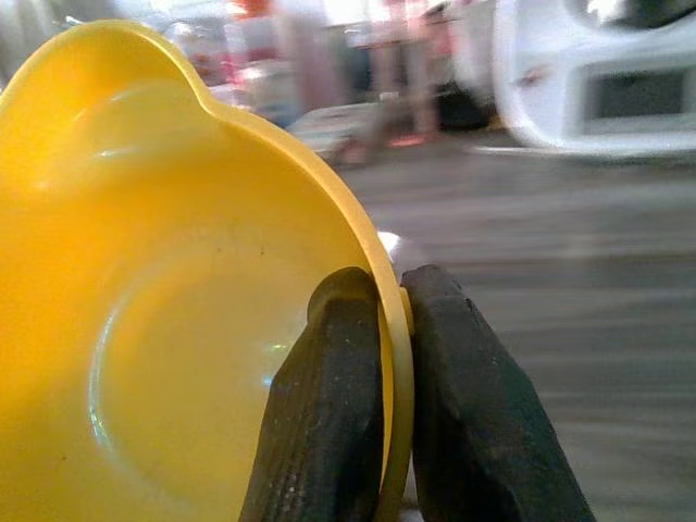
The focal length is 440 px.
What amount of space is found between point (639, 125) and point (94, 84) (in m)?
0.499

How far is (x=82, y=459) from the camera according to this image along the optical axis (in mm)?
130

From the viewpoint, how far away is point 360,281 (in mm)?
80

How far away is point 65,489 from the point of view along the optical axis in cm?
12.6

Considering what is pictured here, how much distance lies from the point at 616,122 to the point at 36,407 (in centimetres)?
52.4

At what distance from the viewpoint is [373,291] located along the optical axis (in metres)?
0.077

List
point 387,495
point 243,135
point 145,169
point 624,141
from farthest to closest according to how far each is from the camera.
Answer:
point 624,141 > point 145,169 > point 243,135 > point 387,495

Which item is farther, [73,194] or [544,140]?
[544,140]

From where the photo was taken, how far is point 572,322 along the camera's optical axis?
0.267m

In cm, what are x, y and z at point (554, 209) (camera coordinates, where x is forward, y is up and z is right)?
(40.2, 4.2, 18.9)

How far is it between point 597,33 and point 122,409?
1.846ft

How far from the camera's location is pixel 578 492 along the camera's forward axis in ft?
0.178

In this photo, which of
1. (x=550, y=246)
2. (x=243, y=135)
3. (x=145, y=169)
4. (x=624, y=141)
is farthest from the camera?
(x=624, y=141)

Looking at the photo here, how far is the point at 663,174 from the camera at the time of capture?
0.427 m

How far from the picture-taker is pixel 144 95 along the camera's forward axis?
11.2 cm

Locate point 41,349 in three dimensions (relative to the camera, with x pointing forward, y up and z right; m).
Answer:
(0.133, -0.029, -0.093)

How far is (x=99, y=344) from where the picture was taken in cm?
13.8

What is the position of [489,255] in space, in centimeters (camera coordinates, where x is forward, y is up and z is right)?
(35.0, 0.0, 11.3)

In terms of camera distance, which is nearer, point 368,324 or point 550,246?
point 368,324

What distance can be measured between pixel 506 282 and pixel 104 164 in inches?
10.50

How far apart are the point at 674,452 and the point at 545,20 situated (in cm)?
48.3

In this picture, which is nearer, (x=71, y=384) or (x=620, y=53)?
(x=71, y=384)

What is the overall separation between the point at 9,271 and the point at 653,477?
24.5 centimetres
